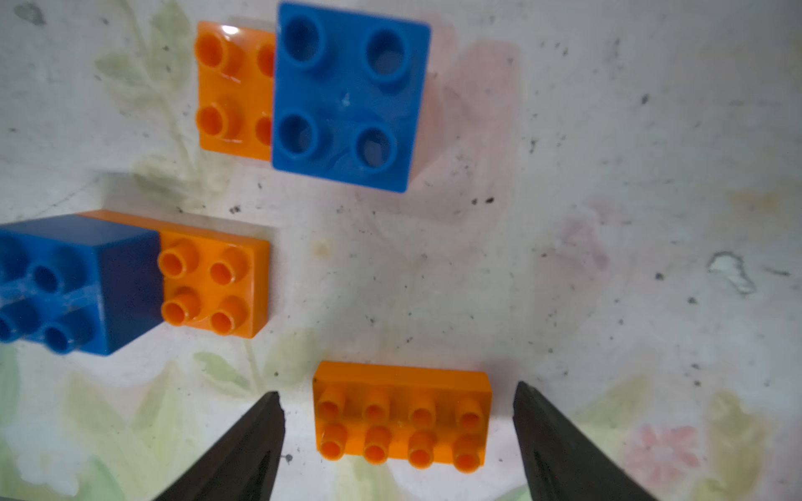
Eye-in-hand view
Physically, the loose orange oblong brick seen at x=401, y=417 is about 61 mm in length.
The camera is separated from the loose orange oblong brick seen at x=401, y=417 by 101 mm.
